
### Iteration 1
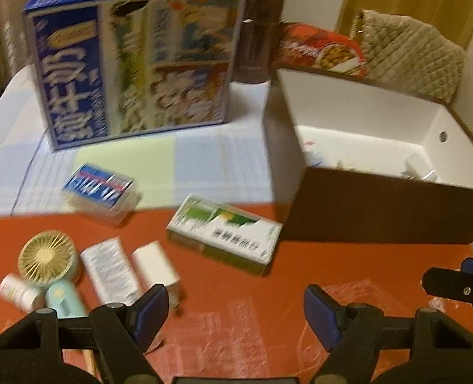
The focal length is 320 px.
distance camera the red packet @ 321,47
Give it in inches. 24.5 inches
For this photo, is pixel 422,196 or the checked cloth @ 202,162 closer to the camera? pixel 422,196
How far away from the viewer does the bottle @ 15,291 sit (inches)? 10.0 inches
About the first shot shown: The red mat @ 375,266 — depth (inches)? 14.7 inches

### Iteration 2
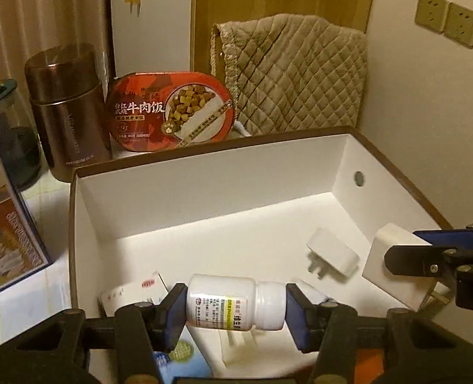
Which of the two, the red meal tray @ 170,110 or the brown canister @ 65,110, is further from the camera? the red meal tray

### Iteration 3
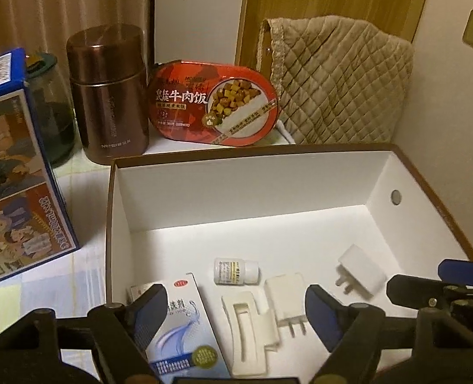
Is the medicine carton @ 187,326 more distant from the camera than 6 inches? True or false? true
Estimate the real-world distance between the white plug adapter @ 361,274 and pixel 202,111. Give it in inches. 13.1 inches
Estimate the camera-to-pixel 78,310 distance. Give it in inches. 11.9 inches

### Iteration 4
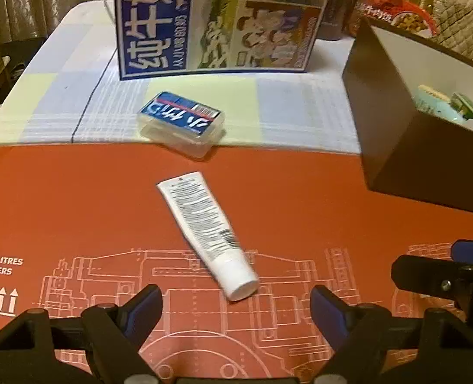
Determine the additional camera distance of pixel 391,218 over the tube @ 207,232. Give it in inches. 2.3 inches
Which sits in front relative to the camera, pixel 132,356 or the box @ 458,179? pixel 132,356
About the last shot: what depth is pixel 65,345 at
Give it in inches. 3.3 inches
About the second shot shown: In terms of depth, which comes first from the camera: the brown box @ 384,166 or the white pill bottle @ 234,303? the white pill bottle
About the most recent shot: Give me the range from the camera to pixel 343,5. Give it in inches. 20.7 inches
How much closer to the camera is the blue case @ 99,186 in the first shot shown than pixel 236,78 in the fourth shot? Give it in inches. 3.3 inches
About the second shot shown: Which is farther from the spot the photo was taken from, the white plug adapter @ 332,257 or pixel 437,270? the white plug adapter @ 332,257
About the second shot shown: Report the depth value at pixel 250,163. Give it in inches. 14.9 inches
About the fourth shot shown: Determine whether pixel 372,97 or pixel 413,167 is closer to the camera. pixel 413,167
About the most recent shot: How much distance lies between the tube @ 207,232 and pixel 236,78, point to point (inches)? 10.2 inches
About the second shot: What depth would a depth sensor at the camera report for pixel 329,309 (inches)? 4.1 inches
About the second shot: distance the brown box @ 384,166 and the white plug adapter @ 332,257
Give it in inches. 5.0 inches
